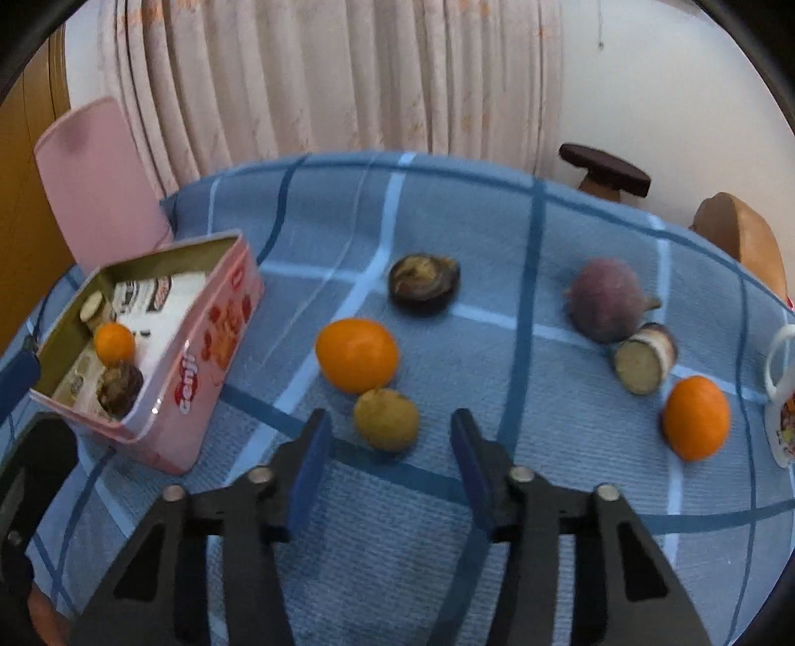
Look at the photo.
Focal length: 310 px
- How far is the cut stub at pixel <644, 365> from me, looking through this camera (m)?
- About 0.119 meters.
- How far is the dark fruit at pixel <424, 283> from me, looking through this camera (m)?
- About 0.167 meters.
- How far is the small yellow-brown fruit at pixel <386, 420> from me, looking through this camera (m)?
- About 0.117 meters.
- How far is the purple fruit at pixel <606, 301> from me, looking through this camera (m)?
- About 0.130 meters.
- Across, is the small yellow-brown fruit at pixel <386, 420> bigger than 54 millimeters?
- Nope.
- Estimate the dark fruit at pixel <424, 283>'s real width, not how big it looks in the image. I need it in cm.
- About 4.2 centimeters.
